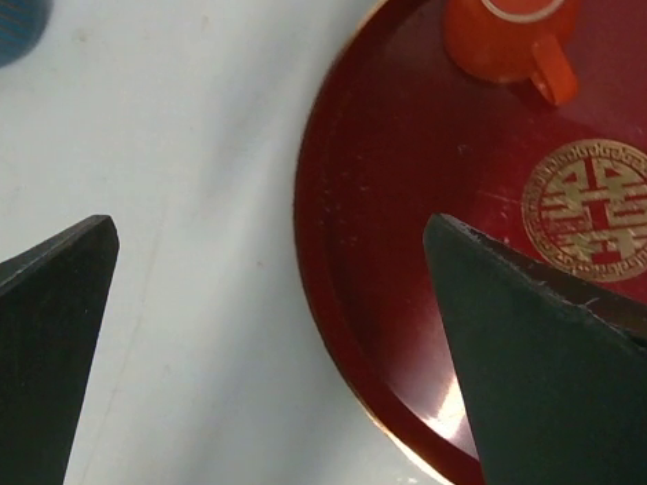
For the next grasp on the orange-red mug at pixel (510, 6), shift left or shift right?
Right.

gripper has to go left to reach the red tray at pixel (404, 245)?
No.

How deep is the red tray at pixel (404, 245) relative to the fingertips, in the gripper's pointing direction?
About 6.8 cm.

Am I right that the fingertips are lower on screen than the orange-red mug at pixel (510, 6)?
Yes.

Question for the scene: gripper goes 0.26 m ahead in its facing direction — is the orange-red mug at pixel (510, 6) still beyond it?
No.

